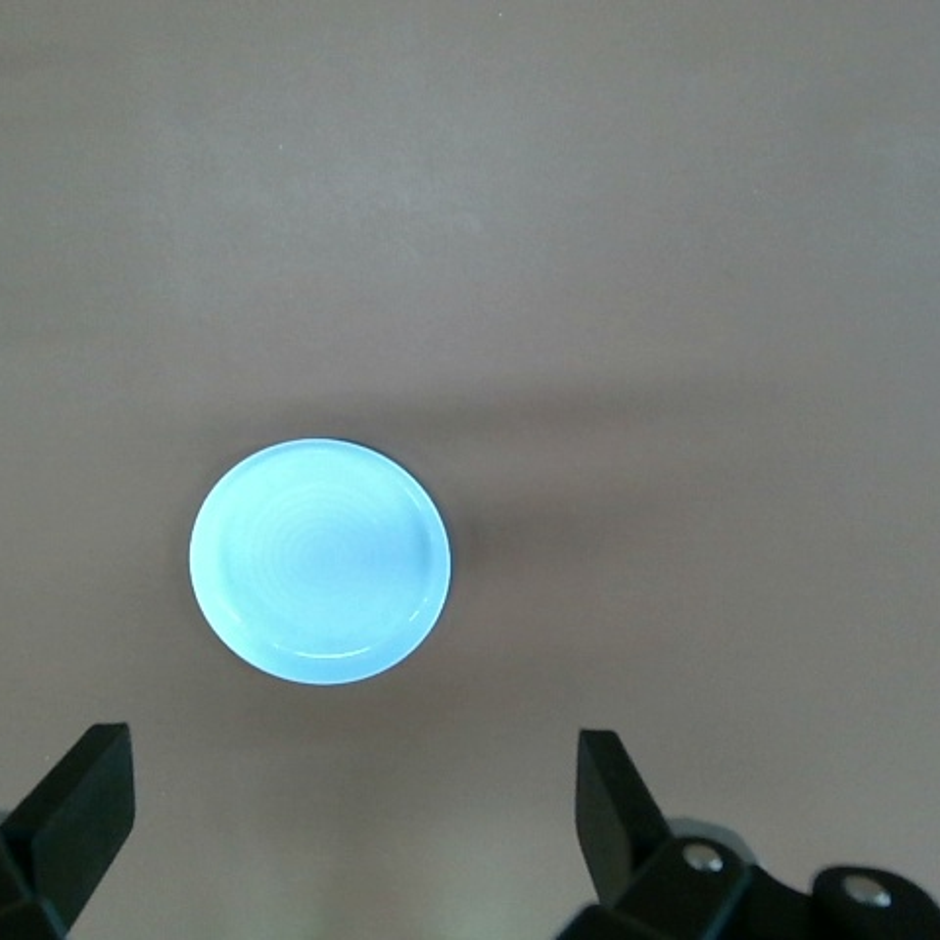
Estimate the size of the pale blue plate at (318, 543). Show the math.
True size ≈ 18.5 cm
Edges: (190, 562), (449, 562)
Apparent size = 449 − 190 = 259 px
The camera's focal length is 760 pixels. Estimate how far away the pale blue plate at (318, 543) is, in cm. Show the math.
Depth = focal length × true size / apparent size = 760 × 18.5 / 259 = 54.3 cm
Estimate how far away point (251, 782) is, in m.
0.593
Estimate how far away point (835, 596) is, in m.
0.556
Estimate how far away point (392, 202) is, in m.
0.494
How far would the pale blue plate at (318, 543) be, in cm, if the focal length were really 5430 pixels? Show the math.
Depth = focal length × true size / apparent size = 5430 × 18.5 / 259 = 387.9 cm
